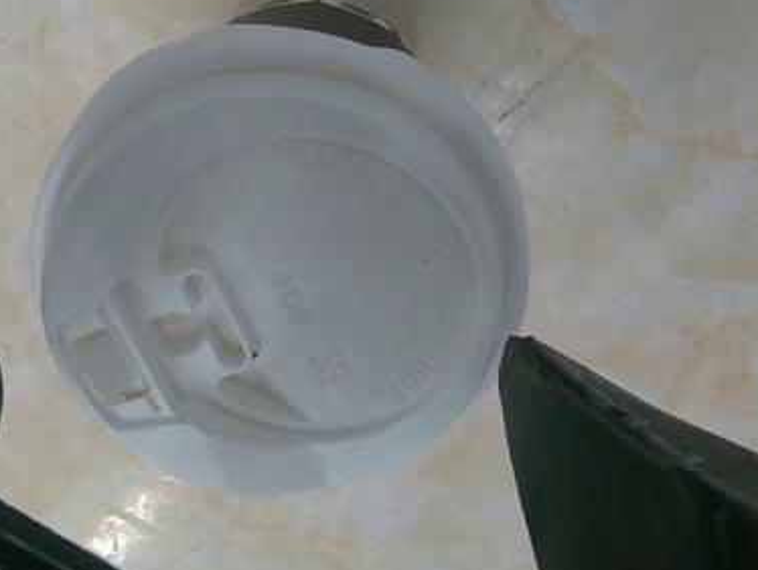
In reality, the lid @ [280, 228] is 8.3cm wide.
